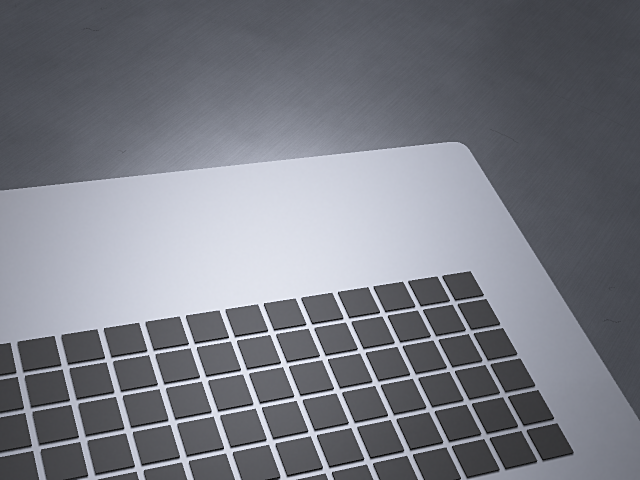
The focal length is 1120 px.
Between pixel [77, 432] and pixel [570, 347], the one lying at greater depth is pixel [570, 347].
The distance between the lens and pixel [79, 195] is fifty-six centimetres.
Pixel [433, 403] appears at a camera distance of fifty centimetres.
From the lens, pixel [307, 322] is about fifty-three centimetres away.
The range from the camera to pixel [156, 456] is forty-six centimetres.
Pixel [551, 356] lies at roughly fifty-four centimetres from the camera.
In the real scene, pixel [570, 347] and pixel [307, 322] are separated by thirteen centimetres, point to point.
